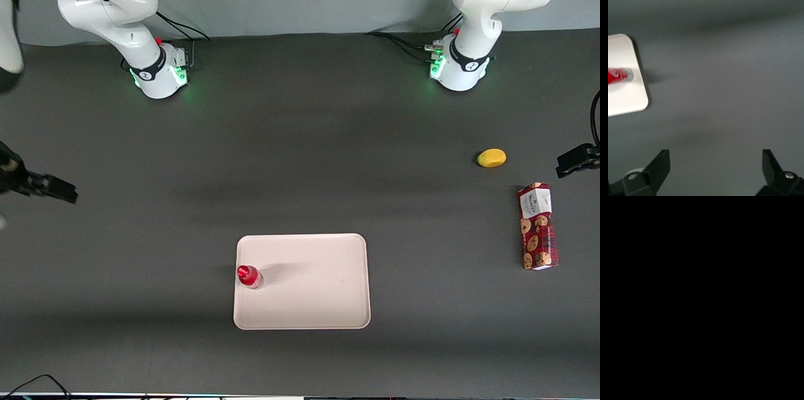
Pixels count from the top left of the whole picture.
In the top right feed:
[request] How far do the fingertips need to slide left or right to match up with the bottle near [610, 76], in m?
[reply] For the bottle near [610, 76]: 0.304 meters to the left.
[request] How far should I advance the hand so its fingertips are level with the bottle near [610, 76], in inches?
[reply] Something like 11.1 inches.
